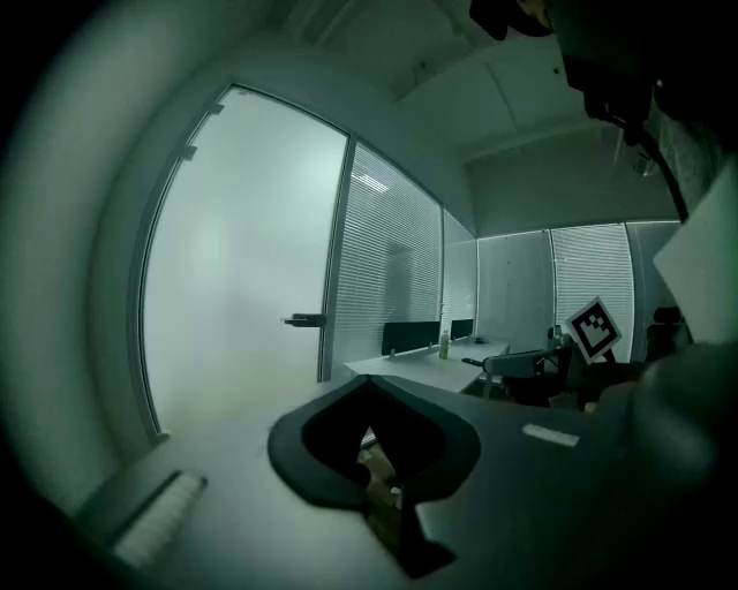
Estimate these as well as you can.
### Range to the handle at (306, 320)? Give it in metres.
0.859 metres

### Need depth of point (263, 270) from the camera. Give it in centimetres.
73.9 centimetres

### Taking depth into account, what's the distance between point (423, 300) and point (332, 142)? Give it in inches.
57.0 inches

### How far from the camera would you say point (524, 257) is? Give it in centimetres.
201.9 centimetres

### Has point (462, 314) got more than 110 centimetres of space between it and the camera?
yes

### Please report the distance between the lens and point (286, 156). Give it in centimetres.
76.6 centimetres

